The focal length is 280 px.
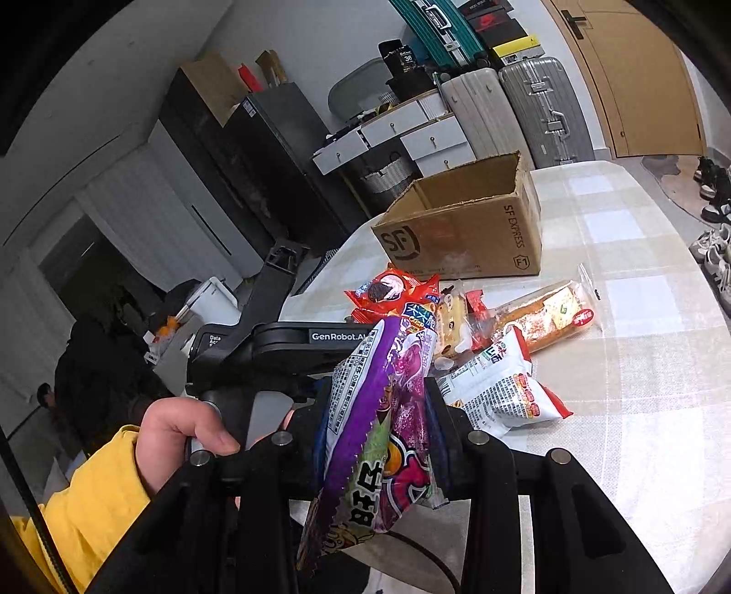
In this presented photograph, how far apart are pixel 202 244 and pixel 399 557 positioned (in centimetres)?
350.1

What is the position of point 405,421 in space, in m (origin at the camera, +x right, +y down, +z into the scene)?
(0.009, 0.038, 0.097)

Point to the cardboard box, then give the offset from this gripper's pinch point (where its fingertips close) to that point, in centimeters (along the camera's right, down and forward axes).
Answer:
(461, 232), offset (8.9, -12.8, 15.9)

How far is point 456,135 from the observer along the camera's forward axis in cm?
121.7

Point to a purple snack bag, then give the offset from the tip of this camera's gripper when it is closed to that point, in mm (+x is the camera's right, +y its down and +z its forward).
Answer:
[383,420], offset (0, -2, -39)

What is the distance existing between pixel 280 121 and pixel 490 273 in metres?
1.961

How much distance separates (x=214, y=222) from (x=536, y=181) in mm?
3100

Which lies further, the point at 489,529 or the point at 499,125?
the point at 499,125

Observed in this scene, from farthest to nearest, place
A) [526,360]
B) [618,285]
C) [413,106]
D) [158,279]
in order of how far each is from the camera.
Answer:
1. [158,279]
2. [413,106]
3. [618,285]
4. [526,360]

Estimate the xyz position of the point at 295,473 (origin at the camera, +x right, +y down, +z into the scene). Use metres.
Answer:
(-0.023, 0.044, 0.067)

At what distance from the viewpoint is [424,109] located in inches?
46.56

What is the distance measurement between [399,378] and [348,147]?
1.725 metres

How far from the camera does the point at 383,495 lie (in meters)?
0.082

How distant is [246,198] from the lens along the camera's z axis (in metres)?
2.174

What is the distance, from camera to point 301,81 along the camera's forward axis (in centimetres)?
155.2

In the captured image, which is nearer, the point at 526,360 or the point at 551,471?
the point at 551,471

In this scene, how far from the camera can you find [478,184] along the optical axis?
14.70 inches

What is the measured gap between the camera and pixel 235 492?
62 mm

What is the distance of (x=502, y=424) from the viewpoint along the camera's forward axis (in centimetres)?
16.9
